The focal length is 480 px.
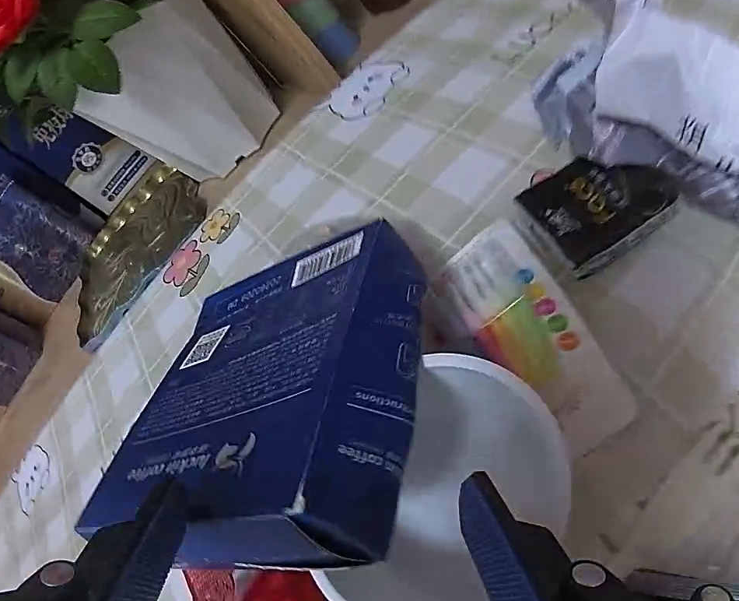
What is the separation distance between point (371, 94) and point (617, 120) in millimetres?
232

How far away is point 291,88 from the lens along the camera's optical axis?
0.477 metres

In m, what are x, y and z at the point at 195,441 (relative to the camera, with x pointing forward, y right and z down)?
(0.138, -0.054, 0.043)

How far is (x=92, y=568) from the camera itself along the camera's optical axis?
0.206ft

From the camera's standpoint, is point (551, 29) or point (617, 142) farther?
point (551, 29)

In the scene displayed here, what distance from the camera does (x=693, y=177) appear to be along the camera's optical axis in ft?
0.515

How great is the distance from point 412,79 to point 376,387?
28.8cm

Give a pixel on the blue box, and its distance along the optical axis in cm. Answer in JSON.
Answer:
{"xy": [276, 397], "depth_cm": 13.4}

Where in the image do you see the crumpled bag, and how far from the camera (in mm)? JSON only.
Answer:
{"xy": [673, 93], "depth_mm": 138}

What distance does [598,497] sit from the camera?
0.149 metres

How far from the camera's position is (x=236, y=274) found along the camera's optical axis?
12.70 inches

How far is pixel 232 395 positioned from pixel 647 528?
0.153 m

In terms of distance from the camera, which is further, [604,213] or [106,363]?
[106,363]

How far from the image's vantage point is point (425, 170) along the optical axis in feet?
0.918

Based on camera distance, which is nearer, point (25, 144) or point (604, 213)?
point (604, 213)

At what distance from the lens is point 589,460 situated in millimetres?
157

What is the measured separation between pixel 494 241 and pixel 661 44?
123mm

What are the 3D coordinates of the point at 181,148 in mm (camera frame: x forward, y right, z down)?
(423, -177, -152)

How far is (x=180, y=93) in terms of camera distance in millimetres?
376
